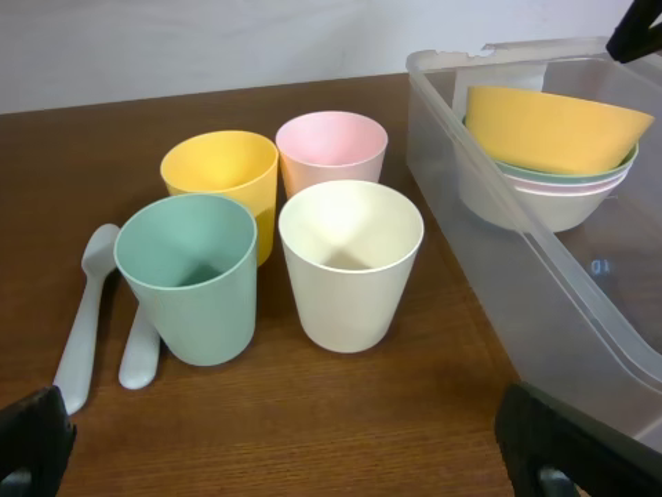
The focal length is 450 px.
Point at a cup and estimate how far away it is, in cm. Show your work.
Pixel: (349, 225)
Endpoints: (311, 337), (367, 182)
Span in the image = √((367 - 311)² + (337 - 182)²) = 165 px
Actual span ≈ 9.7 cm
Depth = focal length × actual span / span in the image = 450 × 9.7 / 165 = 26.5 cm
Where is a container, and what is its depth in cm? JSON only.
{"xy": [625, 340], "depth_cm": 16.5}
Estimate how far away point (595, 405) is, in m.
0.192
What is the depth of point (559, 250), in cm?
20.1
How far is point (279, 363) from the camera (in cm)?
27.3
